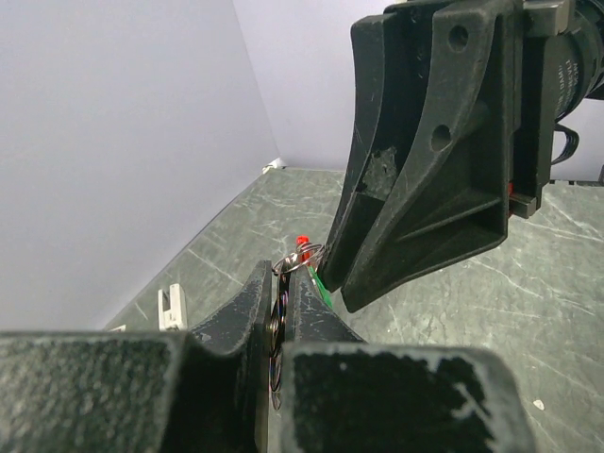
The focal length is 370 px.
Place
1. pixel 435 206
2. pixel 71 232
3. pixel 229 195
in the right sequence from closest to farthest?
pixel 435 206
pixel 71 232
pixel 229 195

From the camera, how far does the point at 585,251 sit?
1.708 ft

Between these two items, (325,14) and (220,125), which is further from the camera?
(220,125)

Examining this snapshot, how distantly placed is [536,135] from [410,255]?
7.0 centimetres

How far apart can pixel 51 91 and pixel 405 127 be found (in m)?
0.579

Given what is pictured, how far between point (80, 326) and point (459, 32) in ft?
2.334

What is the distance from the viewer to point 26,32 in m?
0.505

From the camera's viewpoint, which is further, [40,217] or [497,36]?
[40,217]

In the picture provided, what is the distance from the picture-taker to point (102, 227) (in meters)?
0.639

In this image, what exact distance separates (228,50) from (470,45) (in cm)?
79.4

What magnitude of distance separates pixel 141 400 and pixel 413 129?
0.169m

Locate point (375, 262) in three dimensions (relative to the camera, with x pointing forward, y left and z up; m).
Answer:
(0.160, -0.032, -0.015)

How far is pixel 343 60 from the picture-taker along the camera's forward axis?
757mm

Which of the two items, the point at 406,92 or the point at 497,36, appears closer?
the point at 497,36

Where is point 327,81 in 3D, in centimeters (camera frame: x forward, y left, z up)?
(80.5, -5.7, 32.2)

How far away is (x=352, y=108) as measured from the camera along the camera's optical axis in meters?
0.815

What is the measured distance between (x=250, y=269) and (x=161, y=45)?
44.2 cm

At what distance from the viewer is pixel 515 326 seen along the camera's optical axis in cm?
45.8

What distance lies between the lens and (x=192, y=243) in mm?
785

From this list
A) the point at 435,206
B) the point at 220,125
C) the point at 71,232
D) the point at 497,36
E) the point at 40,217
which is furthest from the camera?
the point at 220,125

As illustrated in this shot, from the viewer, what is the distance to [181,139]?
745 millimetres

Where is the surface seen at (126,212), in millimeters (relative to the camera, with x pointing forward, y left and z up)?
(673, 318, 30)

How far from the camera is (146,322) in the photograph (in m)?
0.627
